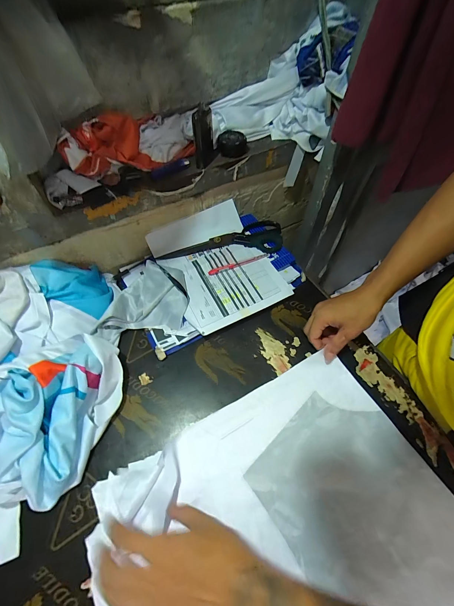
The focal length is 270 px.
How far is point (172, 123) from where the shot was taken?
51.3 centimetres

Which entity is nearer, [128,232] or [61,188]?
[61,188]

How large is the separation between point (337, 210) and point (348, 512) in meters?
0.621

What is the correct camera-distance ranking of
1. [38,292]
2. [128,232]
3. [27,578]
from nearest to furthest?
[27,578]
[38,292]
[128,232]

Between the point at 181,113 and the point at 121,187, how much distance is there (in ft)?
0.627

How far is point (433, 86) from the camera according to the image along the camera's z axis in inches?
15.32

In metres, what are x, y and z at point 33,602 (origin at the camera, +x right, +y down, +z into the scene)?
(-0.235, 0.365, 0.327)

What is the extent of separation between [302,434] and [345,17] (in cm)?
75.0

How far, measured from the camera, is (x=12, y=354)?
1.345 feet

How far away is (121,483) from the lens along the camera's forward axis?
1.238ft

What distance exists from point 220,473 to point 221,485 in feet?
0.048

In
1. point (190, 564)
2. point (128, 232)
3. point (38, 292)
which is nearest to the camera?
point (190, 564)

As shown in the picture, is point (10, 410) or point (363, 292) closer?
point (10, 410)

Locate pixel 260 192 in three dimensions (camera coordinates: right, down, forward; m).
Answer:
(0.081, -0.269, 0.654)

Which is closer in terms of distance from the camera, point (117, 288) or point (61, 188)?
point (61, 188)

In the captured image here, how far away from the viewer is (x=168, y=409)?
1.462ft

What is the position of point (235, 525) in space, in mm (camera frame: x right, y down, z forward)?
(12, 297, 358)

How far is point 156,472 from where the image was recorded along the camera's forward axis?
381mm

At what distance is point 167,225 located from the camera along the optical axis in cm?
58.7

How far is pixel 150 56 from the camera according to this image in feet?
1.369

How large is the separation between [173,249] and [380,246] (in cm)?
102.0

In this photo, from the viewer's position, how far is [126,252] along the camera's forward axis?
588 mm

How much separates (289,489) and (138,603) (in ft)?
0.697
